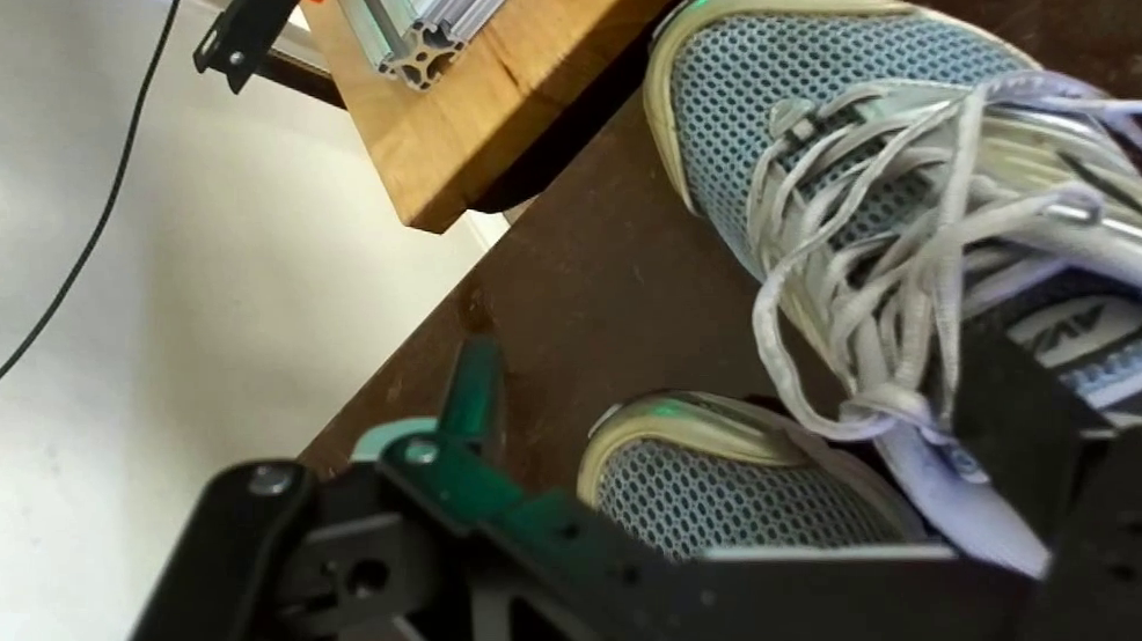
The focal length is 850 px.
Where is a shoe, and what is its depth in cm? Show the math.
Location: (711, 476)
Opposite edges: (579, 475), (878, 475)
Apparent span = 878 - 579 = 299 px
True span ≈ 9.5 cm
Distance from the camera = focal length * true span / apparent span = 850 * 9.5 / 299 = 27.0 cm
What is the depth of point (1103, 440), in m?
0.121
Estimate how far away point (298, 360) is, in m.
0.871
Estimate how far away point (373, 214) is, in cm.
118.0
